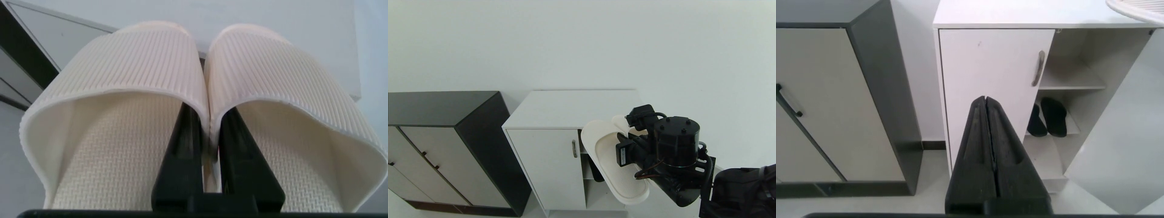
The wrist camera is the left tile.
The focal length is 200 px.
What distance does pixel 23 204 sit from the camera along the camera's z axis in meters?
0.941
